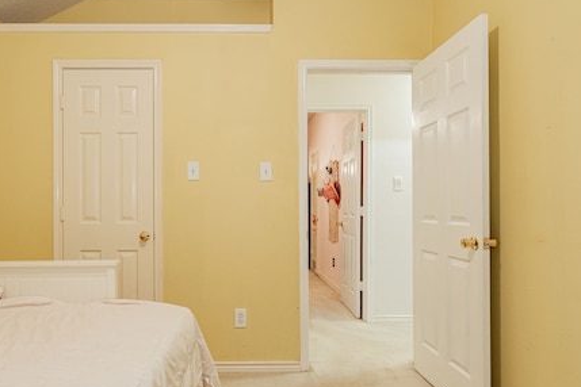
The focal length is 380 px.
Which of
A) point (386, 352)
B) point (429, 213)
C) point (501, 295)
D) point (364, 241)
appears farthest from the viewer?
point (364, 241)

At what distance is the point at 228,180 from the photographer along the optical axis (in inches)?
102

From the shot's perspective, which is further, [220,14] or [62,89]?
[220,14]

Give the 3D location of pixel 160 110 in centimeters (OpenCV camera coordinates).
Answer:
(-89, -57, 257)

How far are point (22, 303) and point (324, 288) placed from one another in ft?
13.9

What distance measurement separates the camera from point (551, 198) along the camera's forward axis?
1.71m

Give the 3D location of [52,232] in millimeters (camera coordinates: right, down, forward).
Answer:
(-1627, 263, 2462)

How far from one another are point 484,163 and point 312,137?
190 inches

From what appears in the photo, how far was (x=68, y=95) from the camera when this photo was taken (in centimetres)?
252

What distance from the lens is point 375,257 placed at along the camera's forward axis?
3800 mm

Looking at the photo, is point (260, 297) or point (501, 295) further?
point (260, 297)

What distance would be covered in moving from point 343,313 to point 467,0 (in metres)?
2.98

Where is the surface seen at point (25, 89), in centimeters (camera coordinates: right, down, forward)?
(-181, -71, 248)

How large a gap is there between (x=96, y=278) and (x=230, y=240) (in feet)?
3.18

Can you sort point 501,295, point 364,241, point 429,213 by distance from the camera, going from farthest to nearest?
point 364,241, point 429,213, point 501,295

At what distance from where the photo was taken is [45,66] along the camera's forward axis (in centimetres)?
249

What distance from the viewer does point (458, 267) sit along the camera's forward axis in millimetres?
2109

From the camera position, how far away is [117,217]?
8.29ft

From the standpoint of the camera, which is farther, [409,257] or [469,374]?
[409,257]

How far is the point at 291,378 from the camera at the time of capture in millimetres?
2455

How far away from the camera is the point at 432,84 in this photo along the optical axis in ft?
7.87

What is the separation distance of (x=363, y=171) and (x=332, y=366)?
1921mm

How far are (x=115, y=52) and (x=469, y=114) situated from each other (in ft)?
7.27
